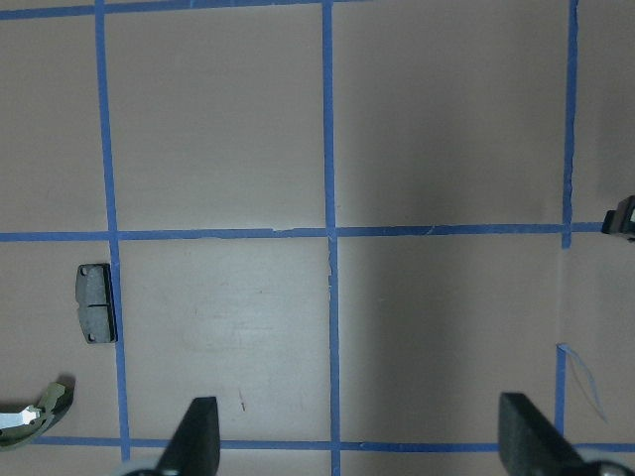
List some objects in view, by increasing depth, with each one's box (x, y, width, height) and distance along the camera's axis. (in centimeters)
1. green curved metal part: [0, 383, 73, 68]; 50.2 cm
2. black plastic part: [75, 264, 42, 80]; 50.3 cm

